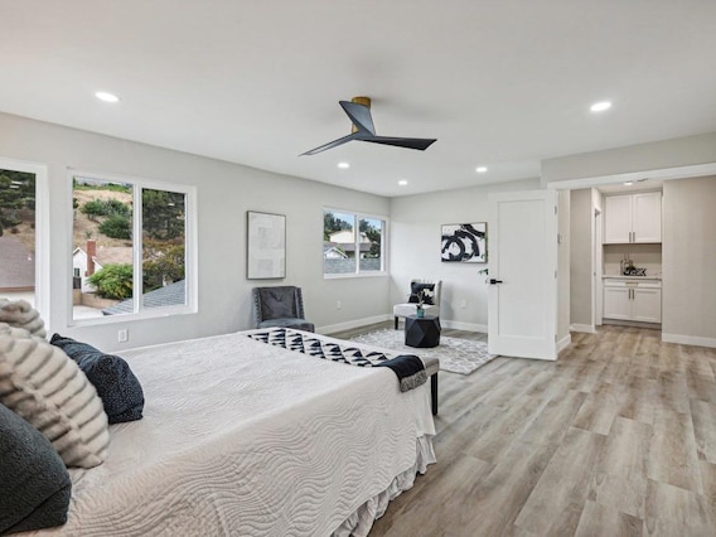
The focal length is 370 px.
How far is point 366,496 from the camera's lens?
1.74 metres

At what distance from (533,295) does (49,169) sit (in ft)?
16.9

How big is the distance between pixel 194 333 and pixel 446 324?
161 inches

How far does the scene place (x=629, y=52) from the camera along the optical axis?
2132 mm

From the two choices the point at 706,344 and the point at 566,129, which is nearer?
the point at 566,129

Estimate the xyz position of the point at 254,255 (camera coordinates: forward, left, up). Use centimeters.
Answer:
(507, 138, 18)

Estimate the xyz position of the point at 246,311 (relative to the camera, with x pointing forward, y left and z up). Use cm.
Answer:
(502, 147, -58)

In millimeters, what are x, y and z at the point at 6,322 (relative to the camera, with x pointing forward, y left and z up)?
(1831, 1640, -251)

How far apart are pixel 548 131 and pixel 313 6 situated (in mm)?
2633

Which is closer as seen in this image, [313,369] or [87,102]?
[313,369]

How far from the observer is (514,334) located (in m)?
4.56

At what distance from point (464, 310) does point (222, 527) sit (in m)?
5.69

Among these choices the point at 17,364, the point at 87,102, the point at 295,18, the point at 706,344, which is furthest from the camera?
the point at 706,344

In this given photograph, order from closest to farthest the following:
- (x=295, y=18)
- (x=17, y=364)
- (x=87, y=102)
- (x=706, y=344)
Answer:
(x=17, y=364) < (x=295, y=18) < (x=87, y=102) < (x=706, y=344)

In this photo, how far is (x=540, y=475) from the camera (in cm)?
210

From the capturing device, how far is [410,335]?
4.99 metres

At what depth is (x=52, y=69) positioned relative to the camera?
8.31ft

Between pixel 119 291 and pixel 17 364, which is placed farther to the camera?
pixel 119 291

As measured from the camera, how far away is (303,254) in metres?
5.79

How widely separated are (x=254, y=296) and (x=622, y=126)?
14.7ft

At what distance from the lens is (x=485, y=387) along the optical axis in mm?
3502

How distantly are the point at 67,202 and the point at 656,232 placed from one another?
27.0ft

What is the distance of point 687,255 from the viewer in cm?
509
